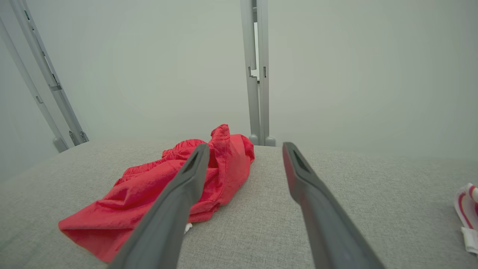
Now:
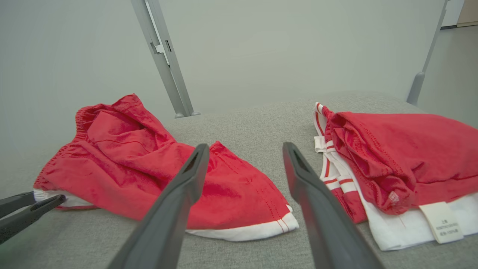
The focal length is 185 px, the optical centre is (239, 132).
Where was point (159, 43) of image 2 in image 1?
[255, 68]
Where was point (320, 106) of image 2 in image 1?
[475, 189]
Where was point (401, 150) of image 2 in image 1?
out of view
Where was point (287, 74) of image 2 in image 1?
[385, 120]
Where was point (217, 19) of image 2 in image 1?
[321, 54]
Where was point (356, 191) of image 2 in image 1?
out of view
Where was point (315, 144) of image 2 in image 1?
[465, 240]
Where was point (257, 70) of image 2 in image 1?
[351, 110]
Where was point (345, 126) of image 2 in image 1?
out of view
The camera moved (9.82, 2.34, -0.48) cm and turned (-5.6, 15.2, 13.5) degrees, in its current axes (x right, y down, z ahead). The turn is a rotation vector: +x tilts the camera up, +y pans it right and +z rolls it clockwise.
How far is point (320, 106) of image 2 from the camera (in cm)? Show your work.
Same point in image 1: (475, 189)
Lens distortion: too large to triangulate
Estimated depth ≈ 26.3 cm
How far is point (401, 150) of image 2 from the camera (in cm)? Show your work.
Same point in image 1: out of view, so can't triangulate
Estimated depth ≈ 18.2 cm
